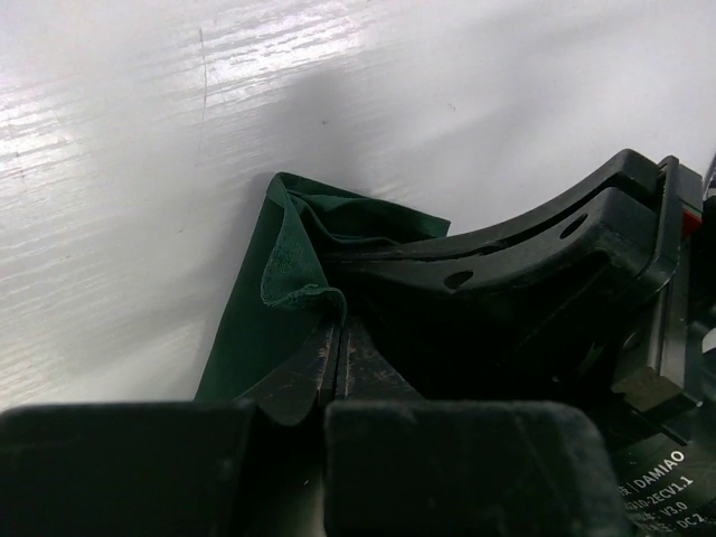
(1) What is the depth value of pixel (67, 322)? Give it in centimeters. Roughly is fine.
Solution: It's 15 centimeters away.
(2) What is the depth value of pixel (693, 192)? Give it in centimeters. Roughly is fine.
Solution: It's 11 centimeters away.
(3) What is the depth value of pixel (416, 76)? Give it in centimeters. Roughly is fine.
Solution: It's 18 centimeters away.
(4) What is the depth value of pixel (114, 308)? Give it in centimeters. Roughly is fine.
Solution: It's 16 centimeters away.
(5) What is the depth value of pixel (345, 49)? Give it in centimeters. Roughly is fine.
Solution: It's 17 centimeters away.
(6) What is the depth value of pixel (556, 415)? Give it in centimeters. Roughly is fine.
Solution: It's 3 centimeters away.
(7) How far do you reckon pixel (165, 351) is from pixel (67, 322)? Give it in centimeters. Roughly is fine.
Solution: Somewhere around 3 centimeters.
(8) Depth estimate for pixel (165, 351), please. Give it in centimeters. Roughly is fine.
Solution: 17 centimeters, roughly.
